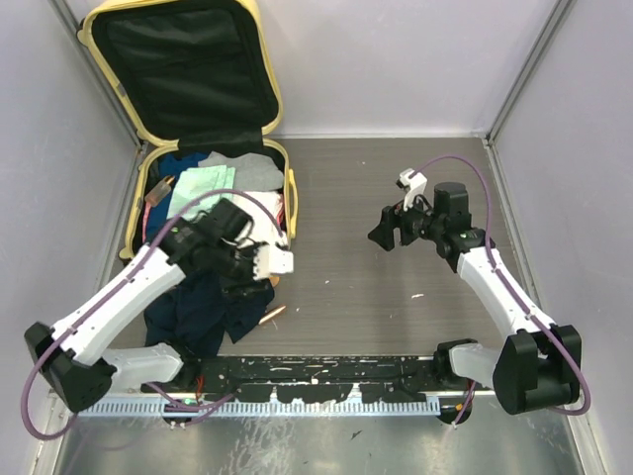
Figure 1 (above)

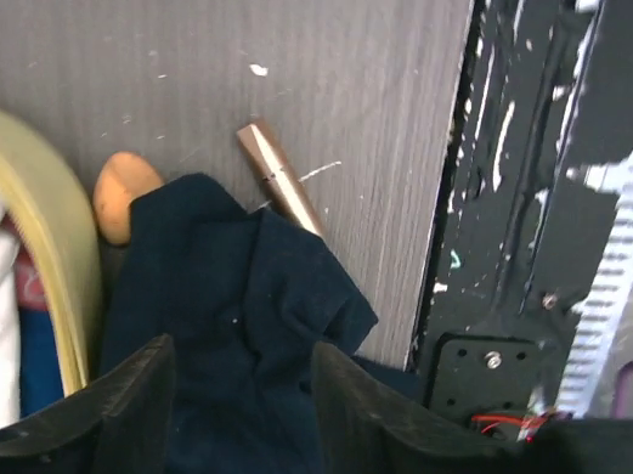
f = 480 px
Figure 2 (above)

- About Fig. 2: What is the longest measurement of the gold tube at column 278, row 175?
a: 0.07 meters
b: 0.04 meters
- a
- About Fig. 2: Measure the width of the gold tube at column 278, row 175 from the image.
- 0.02 meters
